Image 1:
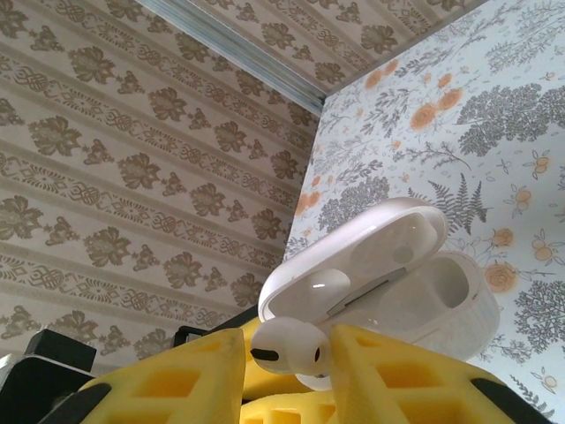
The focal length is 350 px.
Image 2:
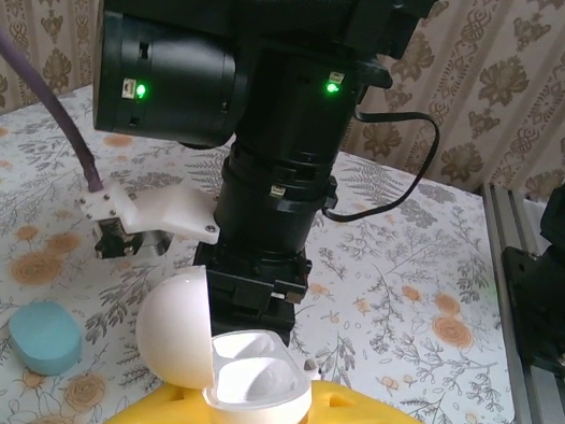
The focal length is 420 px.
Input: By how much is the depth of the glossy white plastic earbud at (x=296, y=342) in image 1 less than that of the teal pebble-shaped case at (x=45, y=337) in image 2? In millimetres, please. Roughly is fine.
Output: 207 mm
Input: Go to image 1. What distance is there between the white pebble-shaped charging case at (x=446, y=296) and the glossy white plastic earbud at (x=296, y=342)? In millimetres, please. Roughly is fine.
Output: ~43 mm
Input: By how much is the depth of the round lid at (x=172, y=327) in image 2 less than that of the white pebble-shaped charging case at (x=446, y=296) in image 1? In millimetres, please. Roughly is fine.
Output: 22 mm
